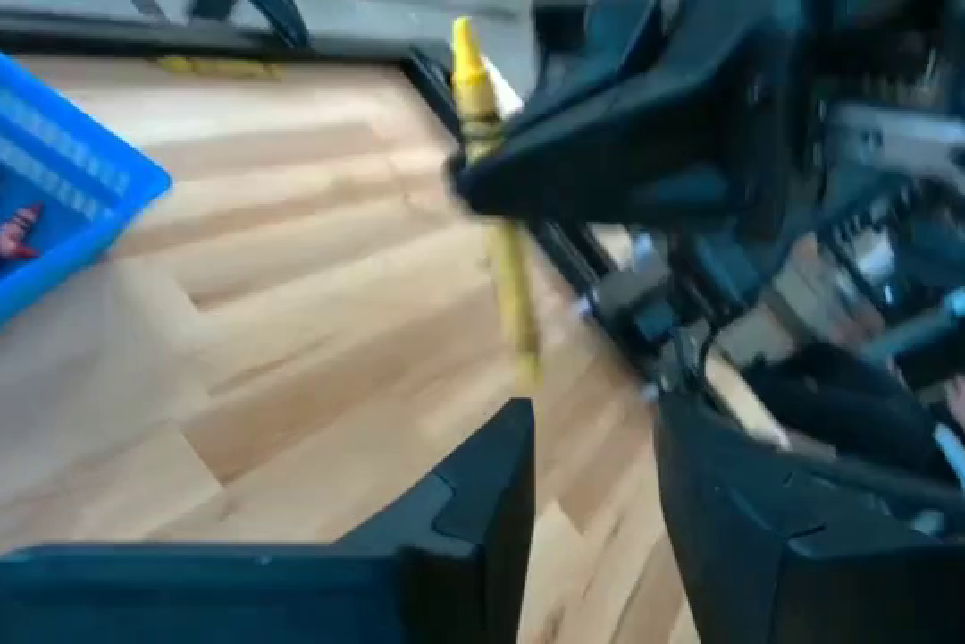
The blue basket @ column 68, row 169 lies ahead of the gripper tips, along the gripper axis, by 198 mm.
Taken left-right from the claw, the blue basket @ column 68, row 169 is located 250 mm to the left.
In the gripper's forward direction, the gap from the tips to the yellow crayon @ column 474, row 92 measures 48 mm.
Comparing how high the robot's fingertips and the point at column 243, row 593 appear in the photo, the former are higher.
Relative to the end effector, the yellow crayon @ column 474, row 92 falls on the left.
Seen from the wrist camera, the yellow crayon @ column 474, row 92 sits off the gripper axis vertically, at 61 mm up.
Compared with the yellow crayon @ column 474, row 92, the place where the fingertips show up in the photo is lower.
